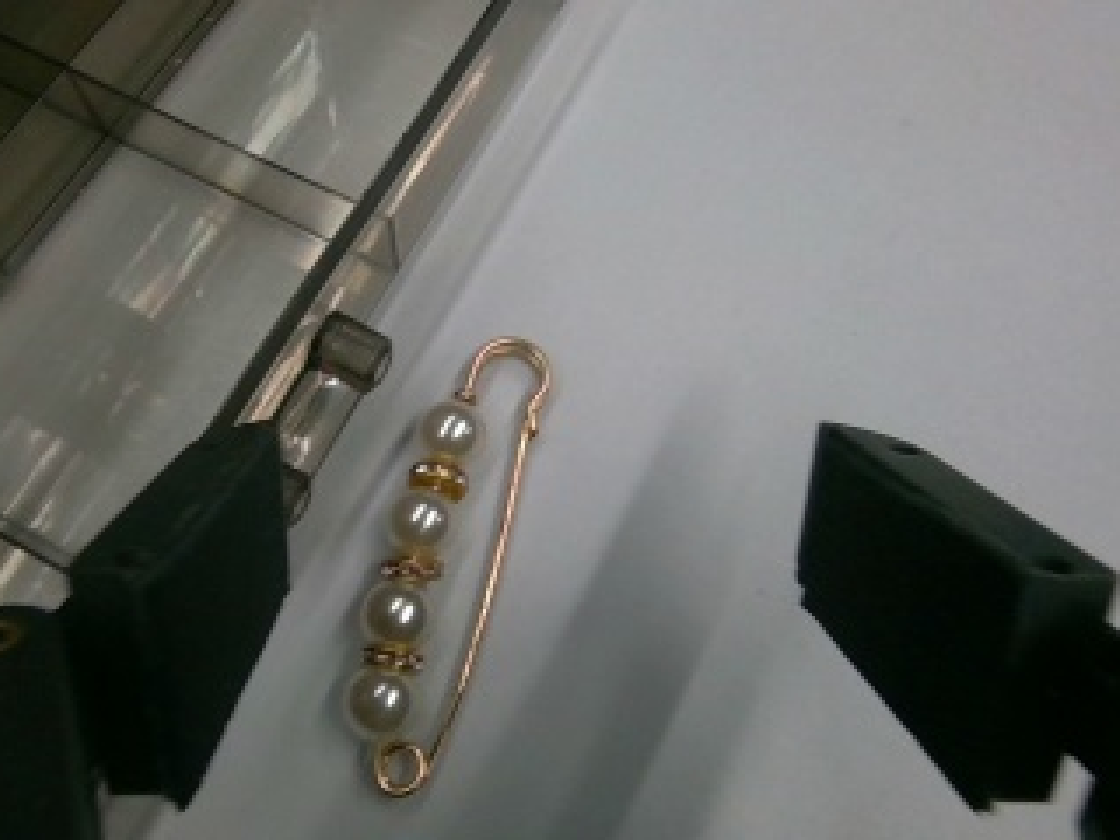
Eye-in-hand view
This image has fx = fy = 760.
Could you tell me how long the pin @ (449, 428) is in the real world? Tell me briefly.

About 7.8 centimetres, I think.

Does the width of the pin @ (449, 428) exceed 0.7 centimetres?

Yes.

Looking at this photo, what's the depth of the pin @ (449, 428)? Tell me briefly.

12.9 centimetres or so.

